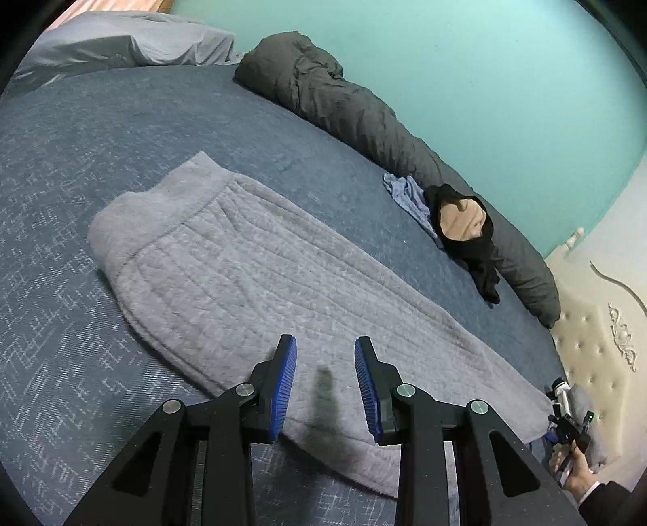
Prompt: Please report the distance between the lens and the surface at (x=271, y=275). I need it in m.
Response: The camera is 0.188 m from the surface at (x=271, y=275).

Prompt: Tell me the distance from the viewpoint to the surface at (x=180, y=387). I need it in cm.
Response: The depth is 12.4 cm.

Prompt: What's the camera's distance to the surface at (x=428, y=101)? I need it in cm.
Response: Maybe 79.6 cm.

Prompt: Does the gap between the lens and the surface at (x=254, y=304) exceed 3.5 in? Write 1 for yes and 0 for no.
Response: 1

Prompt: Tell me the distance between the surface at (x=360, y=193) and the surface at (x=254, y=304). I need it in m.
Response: ~0.395 m

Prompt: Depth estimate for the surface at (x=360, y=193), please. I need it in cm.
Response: 47.9 cm.

